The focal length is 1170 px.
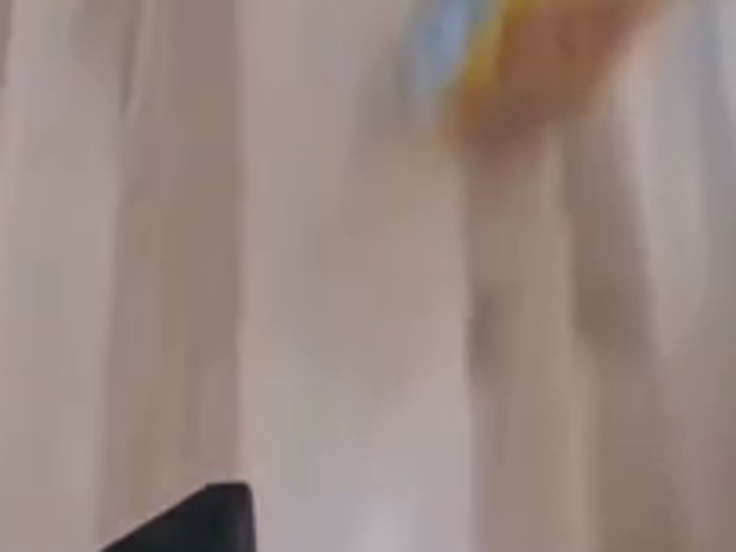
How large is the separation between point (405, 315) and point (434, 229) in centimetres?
4.0

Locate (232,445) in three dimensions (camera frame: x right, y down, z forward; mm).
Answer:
(-47, 59, 406)

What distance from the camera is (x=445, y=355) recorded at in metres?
0.442

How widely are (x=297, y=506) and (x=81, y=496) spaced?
0.239ft

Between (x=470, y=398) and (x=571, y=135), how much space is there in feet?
0.425

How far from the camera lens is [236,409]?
0.412 metres

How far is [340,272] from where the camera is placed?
442 millimetres

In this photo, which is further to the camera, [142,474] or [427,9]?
[427,9]

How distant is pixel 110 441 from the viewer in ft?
1.298

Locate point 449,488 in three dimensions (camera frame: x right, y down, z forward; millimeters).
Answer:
(30, 78, 421)

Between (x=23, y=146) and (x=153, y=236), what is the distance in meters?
0.056

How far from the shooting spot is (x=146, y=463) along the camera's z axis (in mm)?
395

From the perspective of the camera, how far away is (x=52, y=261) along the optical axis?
414 mm

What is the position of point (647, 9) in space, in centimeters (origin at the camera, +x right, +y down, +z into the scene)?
(10.4, -9.8, 43.4)

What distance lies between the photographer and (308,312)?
1.422 ft

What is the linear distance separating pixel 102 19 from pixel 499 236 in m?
0.174

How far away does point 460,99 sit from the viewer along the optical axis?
0.469 meters

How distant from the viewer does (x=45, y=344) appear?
1.320 feet

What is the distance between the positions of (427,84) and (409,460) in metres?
0.157
